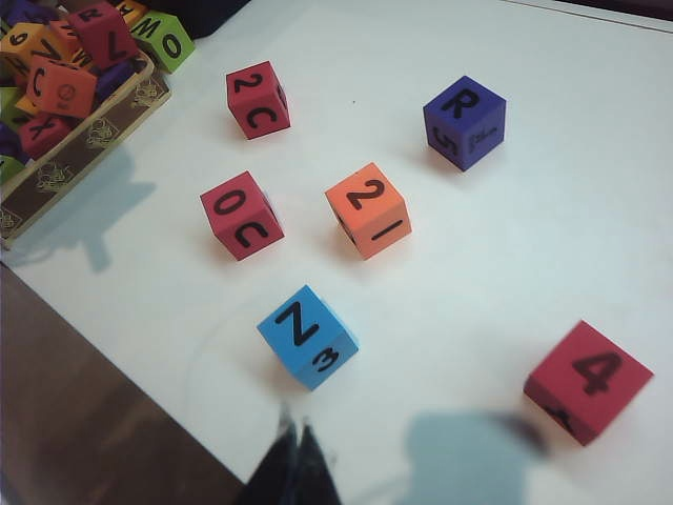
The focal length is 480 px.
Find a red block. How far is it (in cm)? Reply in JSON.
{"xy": [587, 379], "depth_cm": 29.0}
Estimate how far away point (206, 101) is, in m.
0.586
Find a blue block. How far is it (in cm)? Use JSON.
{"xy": [307, 336], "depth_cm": 34.8}
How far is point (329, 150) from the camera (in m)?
0.498
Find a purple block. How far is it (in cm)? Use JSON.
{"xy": [466, 116], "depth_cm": 41.0}
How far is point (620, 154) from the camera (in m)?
0.413
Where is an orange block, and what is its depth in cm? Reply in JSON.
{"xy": [368, 205], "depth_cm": 39.0}
